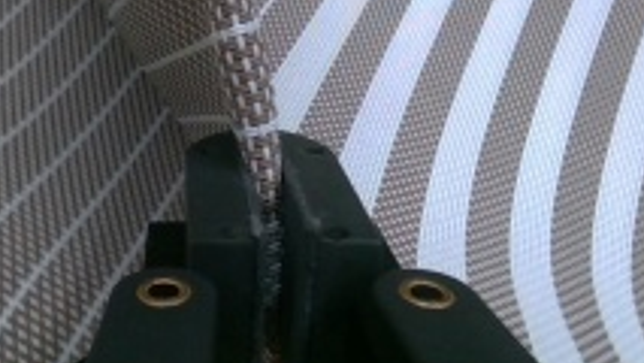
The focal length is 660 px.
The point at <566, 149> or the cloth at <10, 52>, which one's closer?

The cloth at <10, 52> is nearer the lens.

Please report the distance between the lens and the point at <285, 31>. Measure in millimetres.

I'd say 191 mm.

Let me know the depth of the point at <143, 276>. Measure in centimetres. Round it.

About 7 cm from the camera.

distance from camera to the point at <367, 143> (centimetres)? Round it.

Its depth is about 18 cm.

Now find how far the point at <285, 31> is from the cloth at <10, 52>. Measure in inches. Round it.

Best guess: 3 in.

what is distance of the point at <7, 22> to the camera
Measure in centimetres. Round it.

I'd estimate 16 cm.

